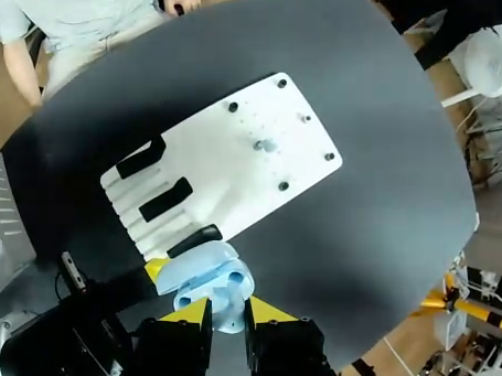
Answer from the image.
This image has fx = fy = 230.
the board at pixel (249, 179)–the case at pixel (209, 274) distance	18.5 cm
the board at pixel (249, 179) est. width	15.9 cm
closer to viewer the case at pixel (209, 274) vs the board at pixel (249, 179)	the case
